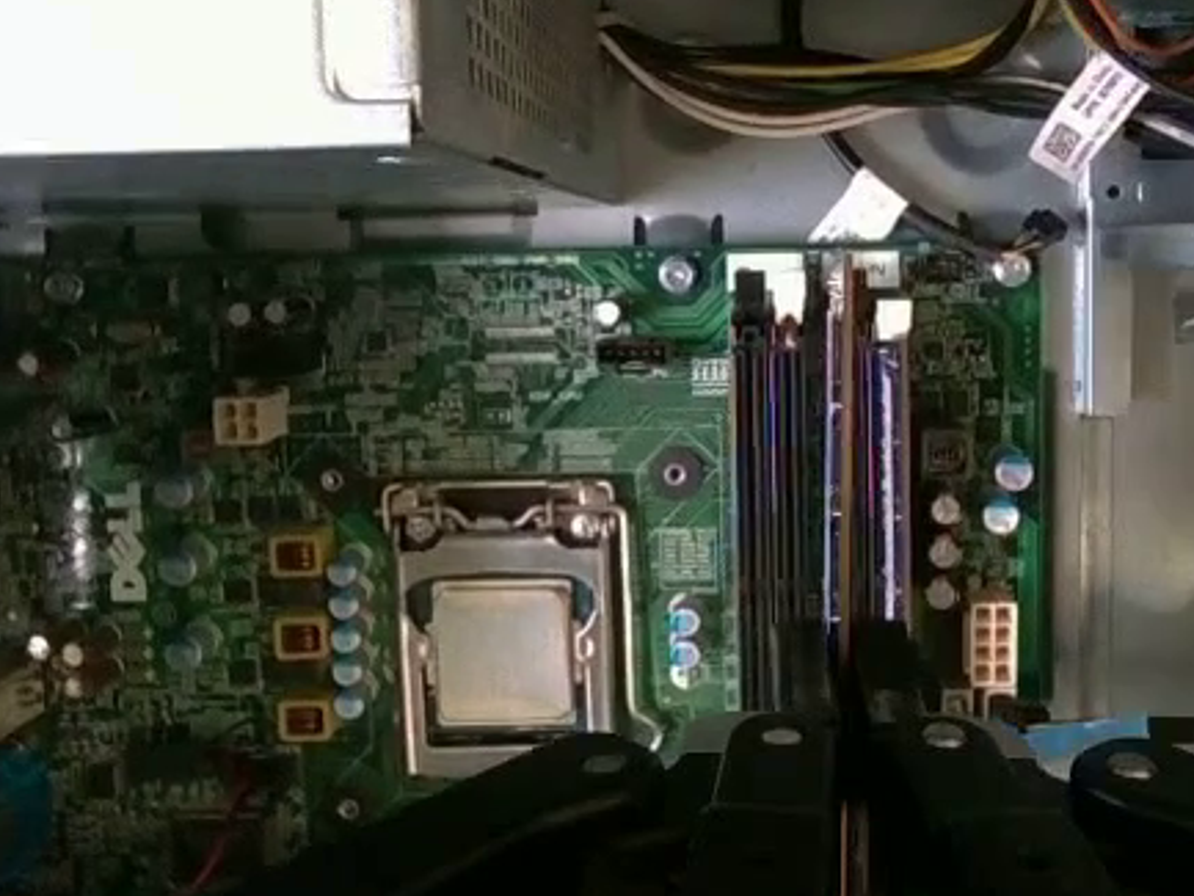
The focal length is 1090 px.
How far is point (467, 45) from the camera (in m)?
0.109
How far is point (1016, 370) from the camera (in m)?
0.239
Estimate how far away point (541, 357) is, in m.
0.237
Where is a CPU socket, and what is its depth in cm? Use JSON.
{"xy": [517, 632], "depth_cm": 23.6}
